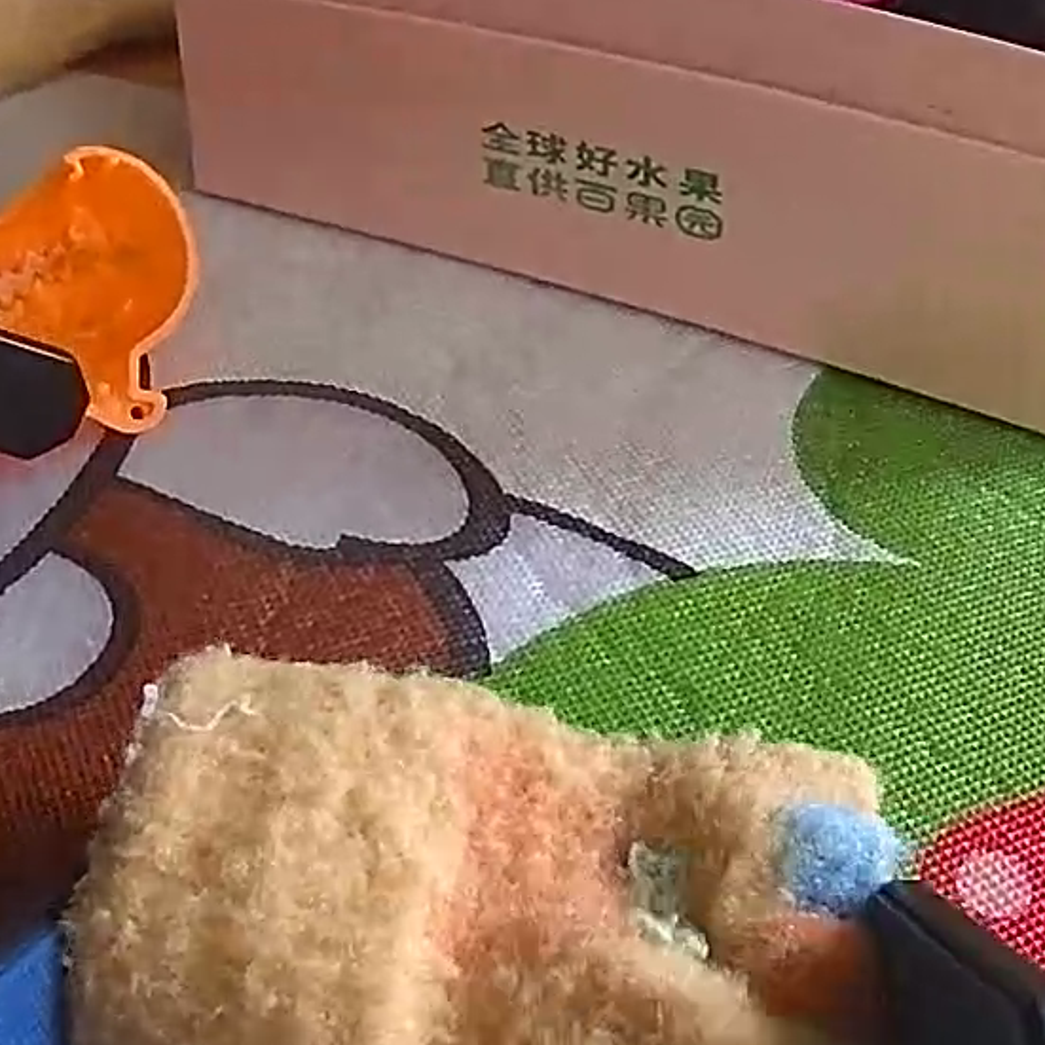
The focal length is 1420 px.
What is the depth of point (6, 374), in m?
0.20
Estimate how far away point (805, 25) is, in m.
0.22
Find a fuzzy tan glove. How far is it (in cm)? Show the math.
Location: (465, 958)
Edges: (83, 872), (876, 1027)
Apparent span = √((876 − 83)² + (1027 − 872)²) = 808 px
Physical span ≈ 7.2 cm
Distance = focal length × physical span / apparent span = 1420 × 7.2 / 808 = 12.7 cm
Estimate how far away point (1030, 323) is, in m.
0.23
